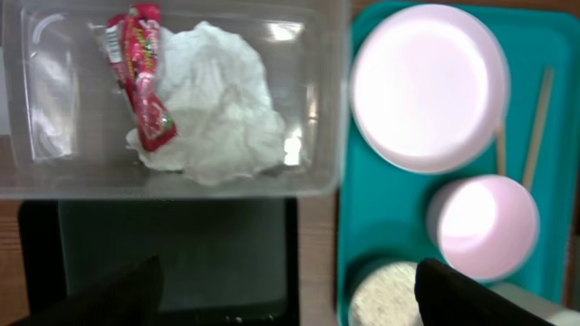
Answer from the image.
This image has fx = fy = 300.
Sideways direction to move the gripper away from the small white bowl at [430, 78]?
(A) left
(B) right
(A) left
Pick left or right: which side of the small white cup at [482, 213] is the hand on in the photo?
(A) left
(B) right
(A) left
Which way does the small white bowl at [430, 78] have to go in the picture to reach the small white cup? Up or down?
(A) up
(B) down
(B) down
